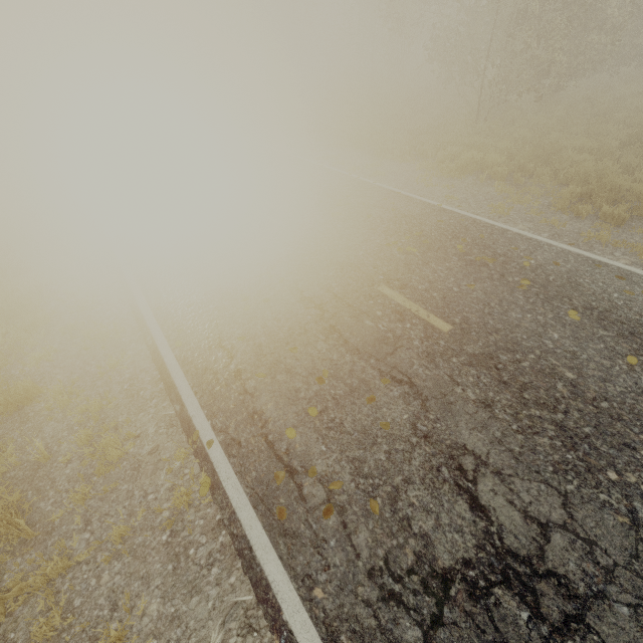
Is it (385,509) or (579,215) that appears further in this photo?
(579,215)

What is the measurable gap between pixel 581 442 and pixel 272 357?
154 inches

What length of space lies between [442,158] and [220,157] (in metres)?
8.73

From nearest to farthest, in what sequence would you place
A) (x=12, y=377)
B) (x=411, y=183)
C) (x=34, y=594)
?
(x=34, y=594)
(x=12, y=377)
(x=411, y=183)

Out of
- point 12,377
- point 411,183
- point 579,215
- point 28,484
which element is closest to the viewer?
point 28,484

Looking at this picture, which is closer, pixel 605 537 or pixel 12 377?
pixel 605 537

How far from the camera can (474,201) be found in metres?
8.58

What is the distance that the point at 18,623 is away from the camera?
3.07 metres

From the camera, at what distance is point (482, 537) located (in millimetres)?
2984

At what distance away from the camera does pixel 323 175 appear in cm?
1066

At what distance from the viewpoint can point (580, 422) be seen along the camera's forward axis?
363 cm

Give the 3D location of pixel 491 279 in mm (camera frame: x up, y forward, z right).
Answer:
(737, 5684, 3011)

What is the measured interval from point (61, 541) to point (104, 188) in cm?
1255

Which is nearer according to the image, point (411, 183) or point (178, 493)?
point (178, 493)

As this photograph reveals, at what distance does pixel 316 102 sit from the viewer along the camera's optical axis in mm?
19609

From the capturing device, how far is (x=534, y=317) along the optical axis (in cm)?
489

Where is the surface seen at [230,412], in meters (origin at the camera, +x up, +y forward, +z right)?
(-1.23, 4.34, -1.23)

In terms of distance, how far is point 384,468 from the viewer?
354cm

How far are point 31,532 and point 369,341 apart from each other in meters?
4.64

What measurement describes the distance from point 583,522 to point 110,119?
32793mm

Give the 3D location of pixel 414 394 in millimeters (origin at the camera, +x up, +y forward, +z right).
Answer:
(-937, 4137, 1196)

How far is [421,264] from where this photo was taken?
622 centimetres
